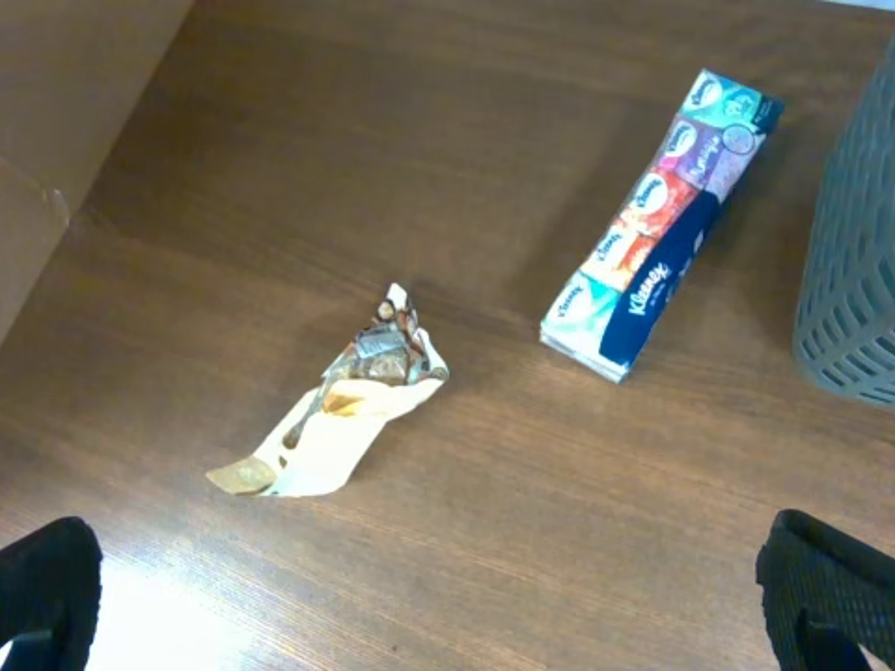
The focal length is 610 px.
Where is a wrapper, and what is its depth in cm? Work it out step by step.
Location: (388, 371)
Edge pixels: (260, 495), (423, 328)
Span in the image = sqrt((423 - 260)^2 + (495 - 328)^2) = 233 px
Actual span: about 17.1 cm
Distance = focal length * actual span / span in the image = 610 * 17.1 / 233 = 44.8 cm
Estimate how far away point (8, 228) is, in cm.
55.7
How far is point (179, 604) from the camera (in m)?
0.483
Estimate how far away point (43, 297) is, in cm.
59.3
